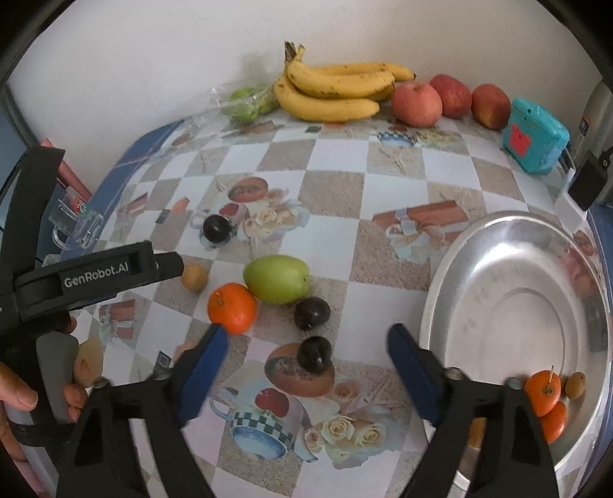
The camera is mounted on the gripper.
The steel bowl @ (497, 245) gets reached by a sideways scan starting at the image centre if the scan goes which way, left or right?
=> Right.
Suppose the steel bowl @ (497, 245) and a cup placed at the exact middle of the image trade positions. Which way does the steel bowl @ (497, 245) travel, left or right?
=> Left.
